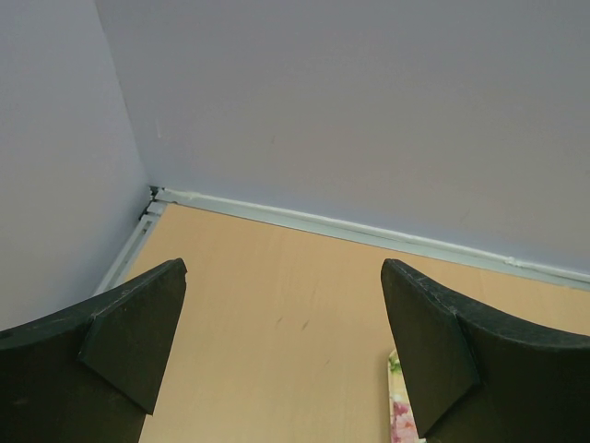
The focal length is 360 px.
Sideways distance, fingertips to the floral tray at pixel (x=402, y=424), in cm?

12 cm right.

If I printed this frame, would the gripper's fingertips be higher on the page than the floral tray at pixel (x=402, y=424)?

Yes.

